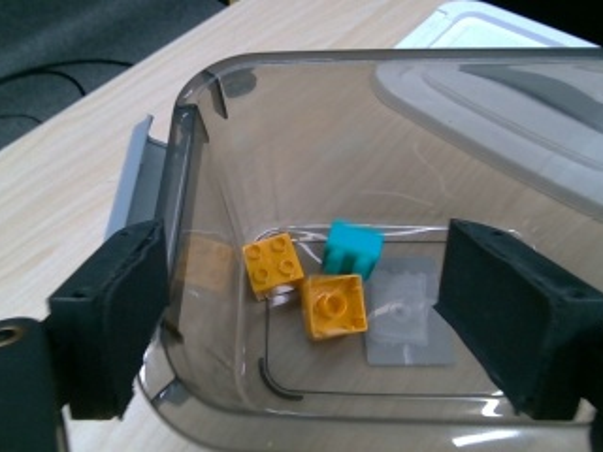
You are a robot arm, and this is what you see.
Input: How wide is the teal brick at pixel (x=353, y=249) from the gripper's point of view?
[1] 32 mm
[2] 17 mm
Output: 1
